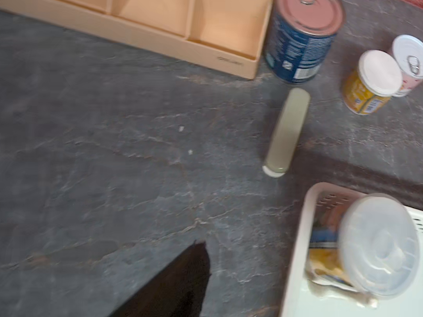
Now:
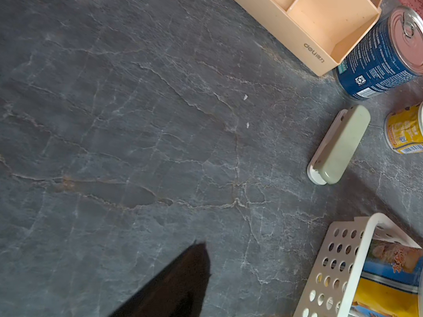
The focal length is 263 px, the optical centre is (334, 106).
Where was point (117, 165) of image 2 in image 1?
[77, 230]
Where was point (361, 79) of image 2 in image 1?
[287, 64]
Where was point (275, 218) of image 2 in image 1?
[241, 222]
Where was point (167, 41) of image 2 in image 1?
[93, 112]
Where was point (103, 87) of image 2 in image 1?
[46, 173]
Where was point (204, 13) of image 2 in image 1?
[120, 72]
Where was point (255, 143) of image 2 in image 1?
[201, 164]
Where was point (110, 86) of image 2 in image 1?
[53, 169]
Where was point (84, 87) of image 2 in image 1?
[31, 179]
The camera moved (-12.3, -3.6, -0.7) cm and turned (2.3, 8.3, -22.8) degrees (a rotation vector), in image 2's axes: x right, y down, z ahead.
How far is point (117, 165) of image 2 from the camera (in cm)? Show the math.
Match in image 1: (77, 230)
Lens distortion: small, but non-square pixels can throw off triangulation
Depth by eye ~ 21.0 cm
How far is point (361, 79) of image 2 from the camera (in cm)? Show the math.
Match in image 1: (287, 64)
Lens distortion: small
With the camera's turn undone = (287, 64) rotated by (-2.3, -8.3, 22.8) degrees = (267, 50)
Shift in x = 267 - 361 = -94 px
Pixels from centre = 267 - 334 = -67 px
Depth = (focal length * move right - pixels from centre * move ahead) / shift = (263 * (-12.3) - (-67) * (-0.7)) / (-94) = (-3234.9 - 46.9) / (-94) = -3281.8 / (-94) = 34.9 cm
